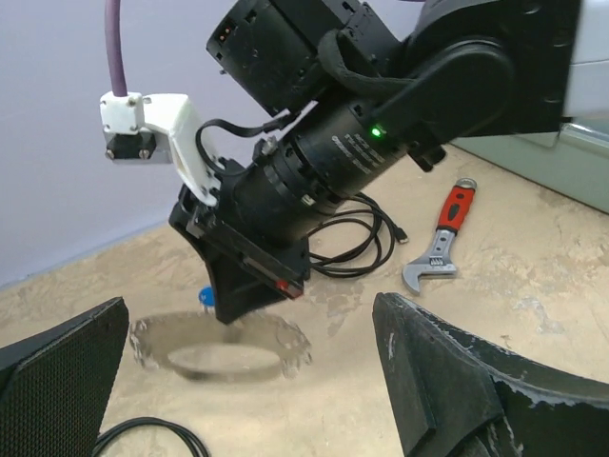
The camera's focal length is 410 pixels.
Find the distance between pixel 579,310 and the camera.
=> 49.4 centimeters
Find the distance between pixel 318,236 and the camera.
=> 63.1 centimeters
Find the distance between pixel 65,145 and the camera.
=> 58.5 centimeters
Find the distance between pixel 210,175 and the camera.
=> 25.3 centimeters
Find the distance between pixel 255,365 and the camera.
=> 48.3 centimeters
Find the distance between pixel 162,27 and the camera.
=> 56.4 centimeters
